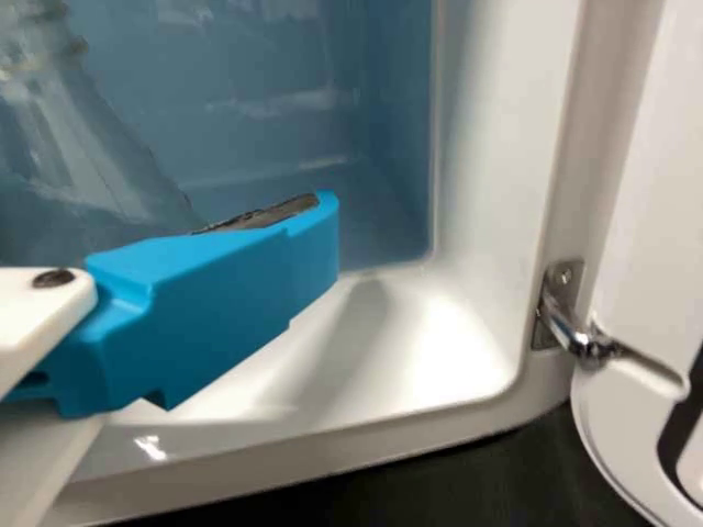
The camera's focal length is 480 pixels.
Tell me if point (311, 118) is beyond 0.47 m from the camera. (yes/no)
no
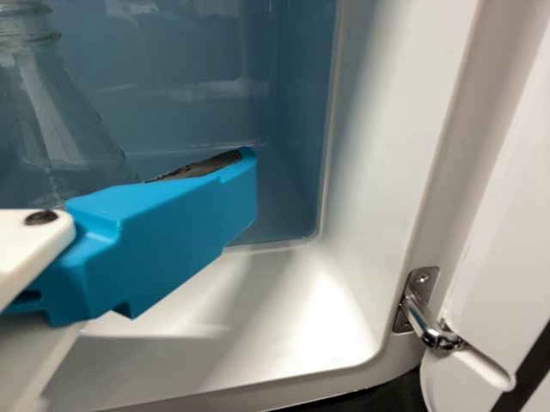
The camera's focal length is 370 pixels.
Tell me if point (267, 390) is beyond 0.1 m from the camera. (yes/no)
yes
